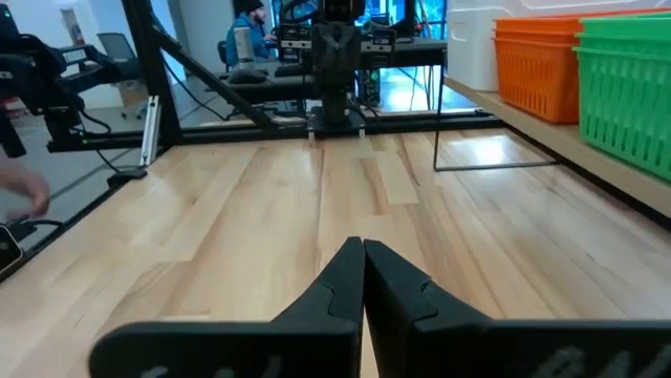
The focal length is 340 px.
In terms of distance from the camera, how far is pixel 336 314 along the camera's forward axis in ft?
0.20

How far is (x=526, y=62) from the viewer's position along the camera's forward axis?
0.27 m

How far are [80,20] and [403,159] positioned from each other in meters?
4.65

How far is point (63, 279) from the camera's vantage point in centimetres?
35.6

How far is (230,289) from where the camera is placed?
331 millimetres

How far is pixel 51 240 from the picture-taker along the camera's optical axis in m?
0.42

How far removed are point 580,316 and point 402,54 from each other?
89.8 centimetres

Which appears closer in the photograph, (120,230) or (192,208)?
(120,230)

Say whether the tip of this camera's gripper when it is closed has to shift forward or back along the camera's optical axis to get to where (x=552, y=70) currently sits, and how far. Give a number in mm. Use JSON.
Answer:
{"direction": "forward", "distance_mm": 129}

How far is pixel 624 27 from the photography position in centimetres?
16.5

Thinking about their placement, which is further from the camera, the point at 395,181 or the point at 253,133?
the point at 253,133

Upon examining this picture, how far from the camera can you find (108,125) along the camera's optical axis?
779 millimetres

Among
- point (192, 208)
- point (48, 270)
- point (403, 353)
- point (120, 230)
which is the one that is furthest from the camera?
point (192, 208)

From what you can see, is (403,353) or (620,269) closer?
(403,353)

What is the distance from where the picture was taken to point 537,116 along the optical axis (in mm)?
275

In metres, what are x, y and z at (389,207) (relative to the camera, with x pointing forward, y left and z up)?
(0.453, -0.072, -0.021)

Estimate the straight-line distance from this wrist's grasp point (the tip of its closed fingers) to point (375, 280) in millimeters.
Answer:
26

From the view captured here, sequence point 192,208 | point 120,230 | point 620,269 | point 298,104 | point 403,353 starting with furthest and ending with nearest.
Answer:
point 298,104 > point 192,208 > point 120,230 > point 620,269 > point 403,353

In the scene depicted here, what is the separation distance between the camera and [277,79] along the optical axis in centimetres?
106.1

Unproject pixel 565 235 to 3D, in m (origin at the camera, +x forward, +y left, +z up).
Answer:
(0.377, -0.258, -0.049)

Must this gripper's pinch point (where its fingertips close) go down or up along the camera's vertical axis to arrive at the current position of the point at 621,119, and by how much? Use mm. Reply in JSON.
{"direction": "up", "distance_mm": 57}

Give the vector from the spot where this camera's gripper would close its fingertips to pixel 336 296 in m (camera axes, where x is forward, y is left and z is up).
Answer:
(-0.042, 0.010, -0.002)

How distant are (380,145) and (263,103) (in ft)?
1.70

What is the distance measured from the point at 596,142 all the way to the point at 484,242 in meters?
0.19

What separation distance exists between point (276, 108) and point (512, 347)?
1032 millimetres

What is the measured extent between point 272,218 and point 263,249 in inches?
2.58

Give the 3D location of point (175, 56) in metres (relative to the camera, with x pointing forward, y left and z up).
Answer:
(0.672, 0.316, 0.268)
